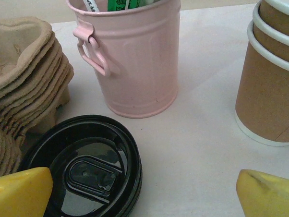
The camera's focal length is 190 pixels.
the pink metal bucket at column 133, row 57 camera distance (m) = 0.150
the surface at column 43, row 151 depth (from camera) (m) = 0.148
line length the pink metal bucket at column 133, row 57 to the surface at column 164, row 128 (m) = 0.082
the surface at column 121, row 8 → the surface at column 281, row 210 length (m) = 0.134
estimated depth of the surface at column 155, row 132 (m) = 0.194
range to the surface at column 61, row 199 (m) = 0.137
lens-to-surface at column 281, row 210 distance (m) = 0.066
the surface at column 6, row 27 z distance from camera (m) = 0.187
